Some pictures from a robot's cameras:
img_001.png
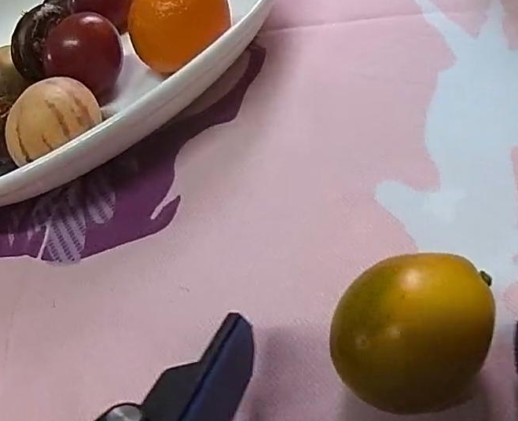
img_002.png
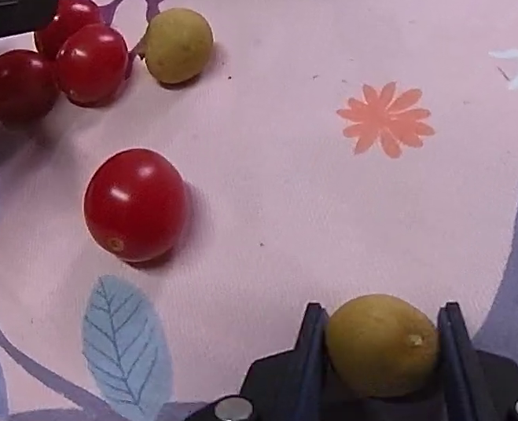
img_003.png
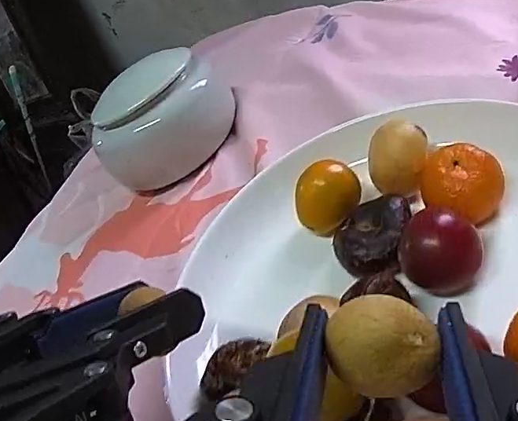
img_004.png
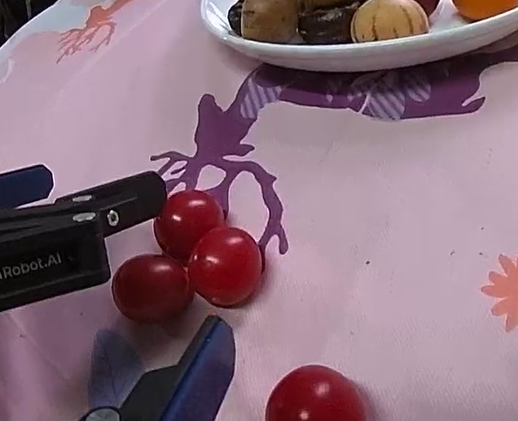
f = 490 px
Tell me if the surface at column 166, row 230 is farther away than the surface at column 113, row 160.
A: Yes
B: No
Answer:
B
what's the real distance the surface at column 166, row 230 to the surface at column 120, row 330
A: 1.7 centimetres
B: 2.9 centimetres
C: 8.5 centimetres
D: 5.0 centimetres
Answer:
D
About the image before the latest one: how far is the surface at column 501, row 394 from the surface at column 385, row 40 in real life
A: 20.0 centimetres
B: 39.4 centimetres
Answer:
B
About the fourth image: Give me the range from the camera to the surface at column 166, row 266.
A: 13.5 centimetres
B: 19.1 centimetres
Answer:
B
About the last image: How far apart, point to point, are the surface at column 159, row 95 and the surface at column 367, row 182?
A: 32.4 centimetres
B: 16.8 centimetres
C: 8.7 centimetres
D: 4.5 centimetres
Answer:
B
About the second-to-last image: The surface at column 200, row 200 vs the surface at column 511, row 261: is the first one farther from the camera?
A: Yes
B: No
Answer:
A
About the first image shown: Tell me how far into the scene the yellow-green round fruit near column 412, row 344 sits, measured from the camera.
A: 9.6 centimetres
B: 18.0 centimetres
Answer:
A
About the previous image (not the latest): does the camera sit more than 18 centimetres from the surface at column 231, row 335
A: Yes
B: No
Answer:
A
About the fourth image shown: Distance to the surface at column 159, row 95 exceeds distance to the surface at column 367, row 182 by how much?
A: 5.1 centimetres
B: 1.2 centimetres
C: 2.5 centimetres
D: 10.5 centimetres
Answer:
D
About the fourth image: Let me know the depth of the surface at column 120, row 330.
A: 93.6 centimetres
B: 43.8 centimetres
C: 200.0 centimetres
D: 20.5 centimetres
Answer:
D
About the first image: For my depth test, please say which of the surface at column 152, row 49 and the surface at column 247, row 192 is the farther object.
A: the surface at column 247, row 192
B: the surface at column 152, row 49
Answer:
B
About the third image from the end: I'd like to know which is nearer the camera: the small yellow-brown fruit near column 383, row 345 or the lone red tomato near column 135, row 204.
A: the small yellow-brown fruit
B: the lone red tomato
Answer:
A
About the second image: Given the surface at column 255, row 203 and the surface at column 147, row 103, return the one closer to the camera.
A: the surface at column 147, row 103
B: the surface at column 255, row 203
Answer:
B
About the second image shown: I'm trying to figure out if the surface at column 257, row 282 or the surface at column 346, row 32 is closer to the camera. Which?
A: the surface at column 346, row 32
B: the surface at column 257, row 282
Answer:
B
